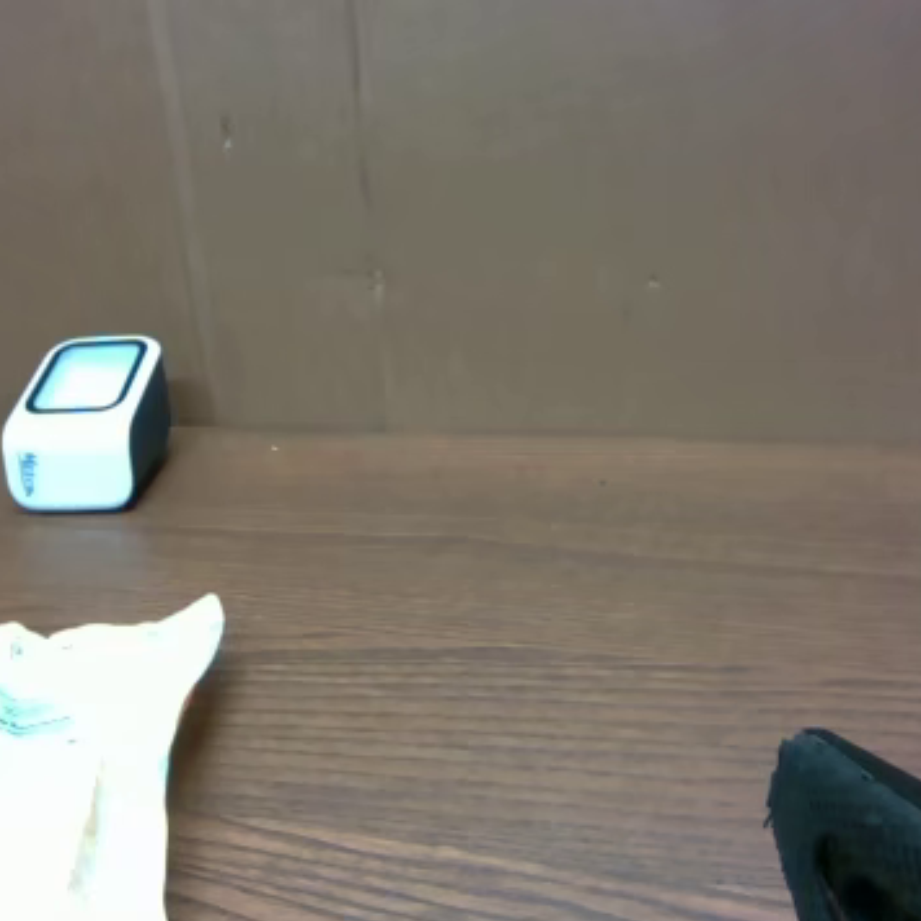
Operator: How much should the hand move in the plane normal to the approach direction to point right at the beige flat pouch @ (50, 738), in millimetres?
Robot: left 131 millimetres / down 166 millimetres
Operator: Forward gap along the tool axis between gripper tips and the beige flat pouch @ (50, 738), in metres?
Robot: 0.183 metres
